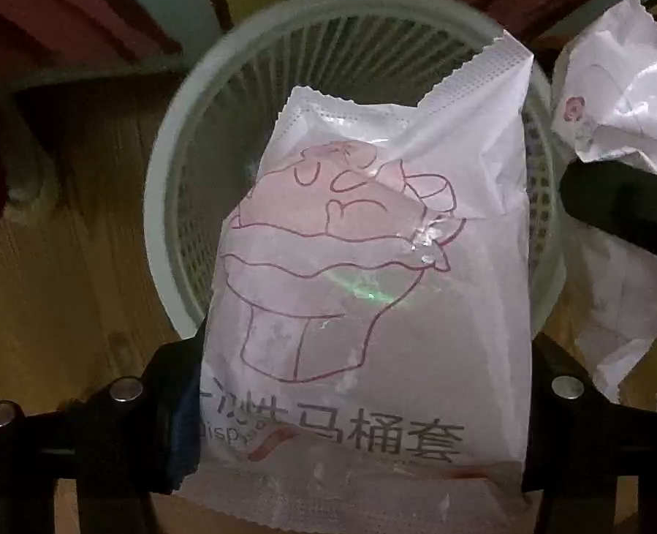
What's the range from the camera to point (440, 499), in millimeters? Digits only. 71
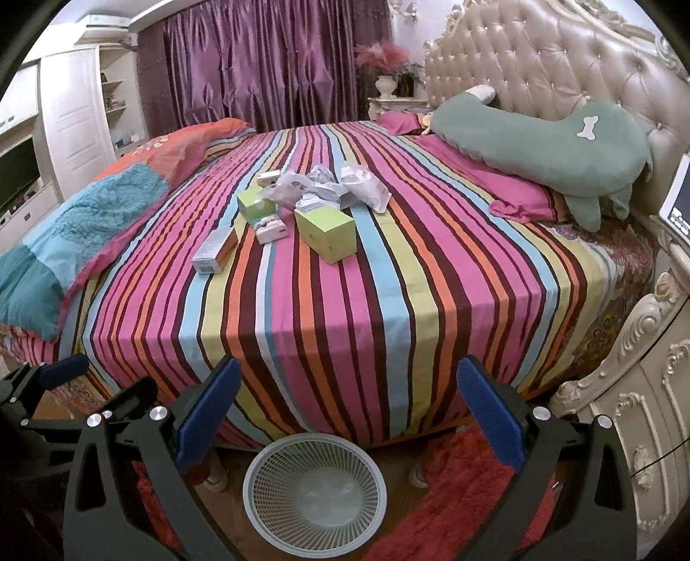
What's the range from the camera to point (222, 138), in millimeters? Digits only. 1086
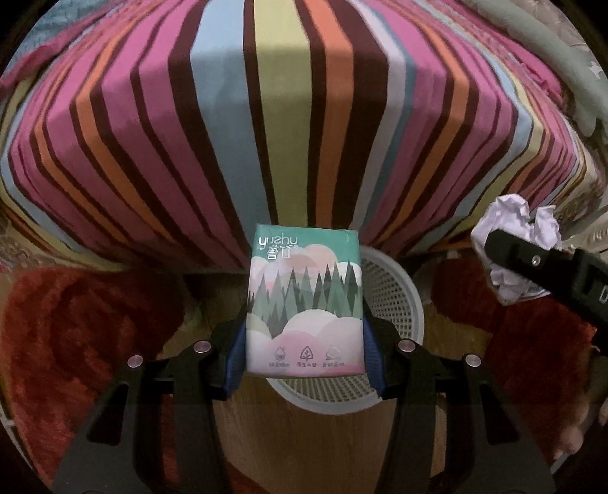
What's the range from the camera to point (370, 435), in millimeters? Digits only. 448
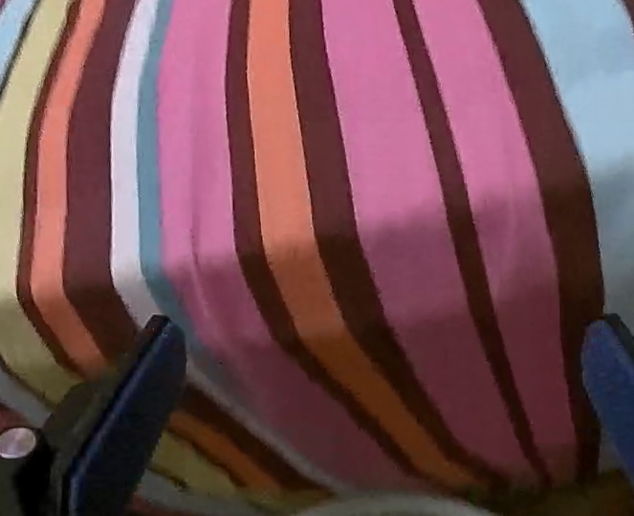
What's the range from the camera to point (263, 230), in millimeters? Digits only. 178
